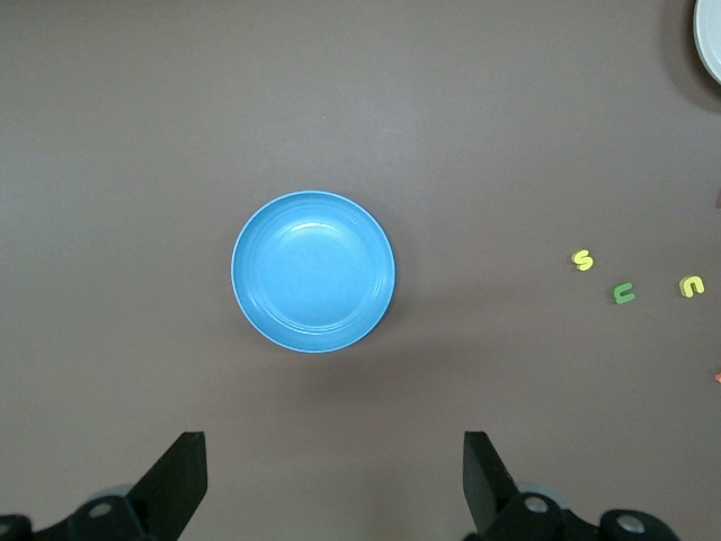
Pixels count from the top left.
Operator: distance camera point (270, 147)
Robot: 52.9 cm
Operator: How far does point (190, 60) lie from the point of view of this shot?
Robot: 51.6 cm
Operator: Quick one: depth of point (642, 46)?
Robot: 50.5 cm
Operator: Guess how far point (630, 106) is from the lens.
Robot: 51.5 cm
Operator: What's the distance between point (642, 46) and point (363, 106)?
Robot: 33.3 cm
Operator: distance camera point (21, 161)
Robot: 53.6 cm
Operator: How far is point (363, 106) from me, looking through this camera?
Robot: 52.0 cm
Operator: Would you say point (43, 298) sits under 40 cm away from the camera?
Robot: No
